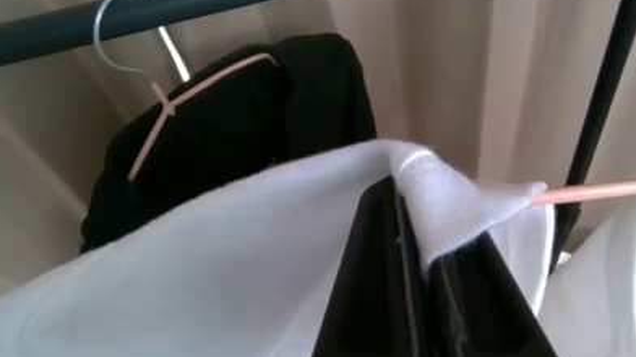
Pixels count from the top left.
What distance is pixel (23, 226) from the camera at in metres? Its depth is about 0.755 m.
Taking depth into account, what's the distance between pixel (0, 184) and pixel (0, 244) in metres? Around 0.130 m, point to point.
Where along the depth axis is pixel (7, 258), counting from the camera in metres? 0.801 m from the camera.
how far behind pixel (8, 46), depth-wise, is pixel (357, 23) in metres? The gap is 0.325 m.
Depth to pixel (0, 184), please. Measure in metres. Depth: 0.689 m.
